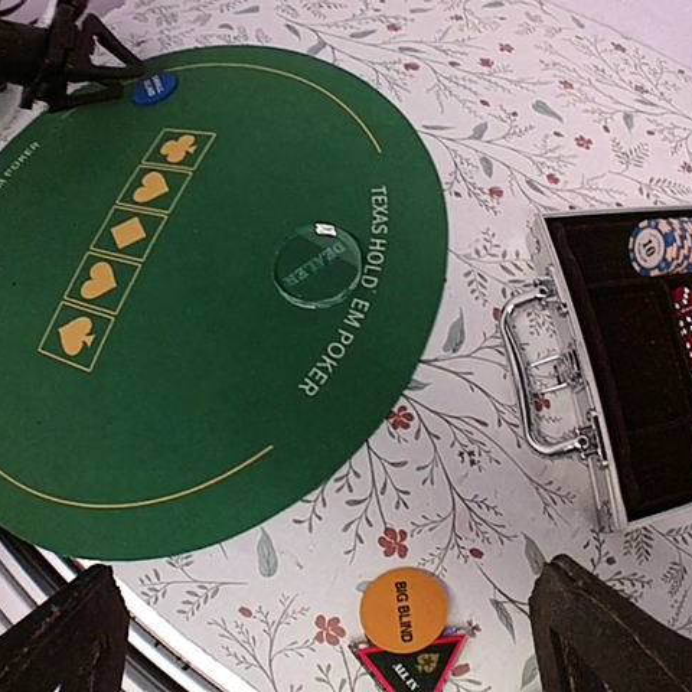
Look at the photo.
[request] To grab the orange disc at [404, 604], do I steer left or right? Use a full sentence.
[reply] The lateral correction needed for the orange disc at [404, 604] is to the right.
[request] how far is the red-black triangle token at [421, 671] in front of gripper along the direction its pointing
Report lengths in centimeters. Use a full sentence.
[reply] The along-axis distance from the fingertips to the red-black triangle token at [421, 671] works out to 6.3 centimeters.
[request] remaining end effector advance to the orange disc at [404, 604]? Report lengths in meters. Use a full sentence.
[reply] In the gripper's forward direction, the gap from the tips to the orange disc at [404, 604] measures 0.094 meters.
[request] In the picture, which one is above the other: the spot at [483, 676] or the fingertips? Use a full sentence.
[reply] In the picture, the fingertips are above the spot at [483, 676].
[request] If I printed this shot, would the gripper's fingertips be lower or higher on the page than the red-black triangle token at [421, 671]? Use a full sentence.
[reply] In the shot, the gripper's fingertips appear higher than the red-black triangle token at [421, 671].
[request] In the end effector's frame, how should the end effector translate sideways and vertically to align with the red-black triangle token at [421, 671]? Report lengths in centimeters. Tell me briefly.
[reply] Shift 5.3 centimeters right and 16.8 centimeters down.
